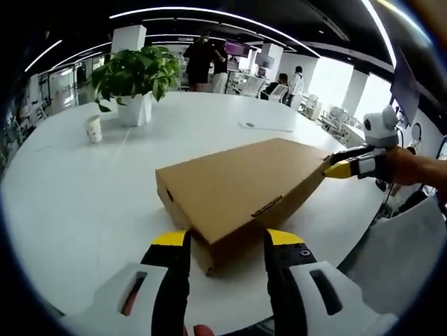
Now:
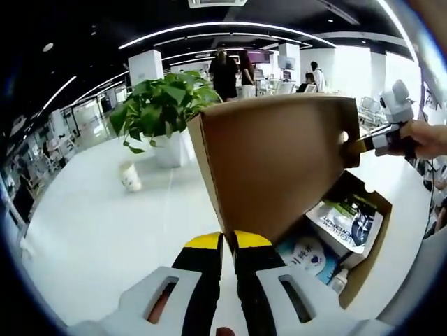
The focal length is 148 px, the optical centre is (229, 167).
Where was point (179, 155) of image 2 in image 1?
[138, 116]
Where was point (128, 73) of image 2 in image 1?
[110, 44]
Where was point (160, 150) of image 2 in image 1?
[124, 110]
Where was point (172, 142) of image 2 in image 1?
[135, 104]
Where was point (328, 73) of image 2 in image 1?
[306, 79]
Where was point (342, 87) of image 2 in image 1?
[315, 94]
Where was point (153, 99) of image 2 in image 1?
[127, 65]
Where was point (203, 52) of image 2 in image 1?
[187, 36]
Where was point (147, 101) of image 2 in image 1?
[123, 66]
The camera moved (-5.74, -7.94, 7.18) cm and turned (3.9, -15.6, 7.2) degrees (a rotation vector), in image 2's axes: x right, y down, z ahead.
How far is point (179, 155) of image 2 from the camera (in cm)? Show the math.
In image 1: (138, 116)
Lens distortion: too large to triangulate
Estimated depth ~ 45.2 cm
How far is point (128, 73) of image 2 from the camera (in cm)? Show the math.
In image 1: (110, 44)
Lens distortion: too large to triangulate
Estimated depth ~ 366.3 cm
